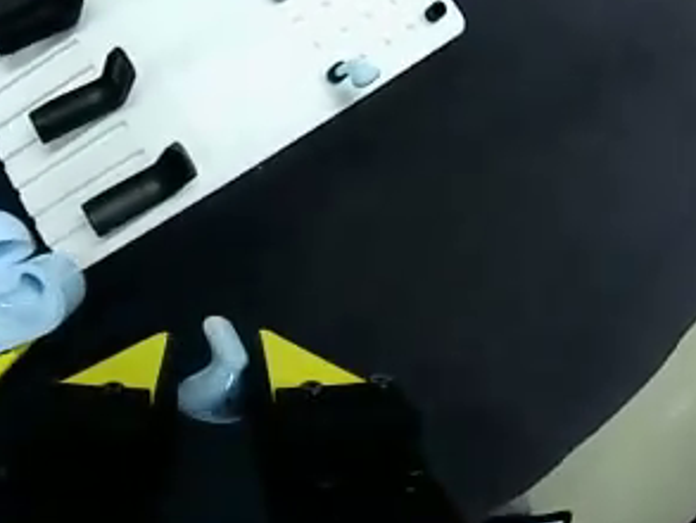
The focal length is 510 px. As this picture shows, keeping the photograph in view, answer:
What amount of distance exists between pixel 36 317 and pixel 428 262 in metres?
0.23

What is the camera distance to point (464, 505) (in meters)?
0.34

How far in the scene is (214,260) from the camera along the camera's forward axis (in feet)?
0.91

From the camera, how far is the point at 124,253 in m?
0.26

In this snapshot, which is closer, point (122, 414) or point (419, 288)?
point (122, 414)

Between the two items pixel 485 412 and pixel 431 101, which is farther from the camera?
pixel 485 412

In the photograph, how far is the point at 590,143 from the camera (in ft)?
1.09

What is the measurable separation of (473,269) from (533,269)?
0.05m

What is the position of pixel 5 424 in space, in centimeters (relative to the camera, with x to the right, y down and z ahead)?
(-20.6, 11.7, 25.7)

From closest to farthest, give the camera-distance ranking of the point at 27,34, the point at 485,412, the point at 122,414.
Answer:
the point at 122,414 → the point at 27,34 → the point at 485,412

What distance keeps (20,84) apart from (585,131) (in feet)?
1.25

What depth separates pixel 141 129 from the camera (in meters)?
0.26

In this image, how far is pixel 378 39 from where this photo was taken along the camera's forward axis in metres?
0.29

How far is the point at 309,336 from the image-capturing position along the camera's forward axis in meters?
0.30

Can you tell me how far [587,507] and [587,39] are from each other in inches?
40.15

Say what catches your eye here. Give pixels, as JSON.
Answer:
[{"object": "pale earbud", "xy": [212, 372]}]

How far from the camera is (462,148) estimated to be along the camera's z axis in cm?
30.7

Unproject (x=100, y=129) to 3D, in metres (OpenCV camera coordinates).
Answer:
(-0.137, -0.072, 0.250)
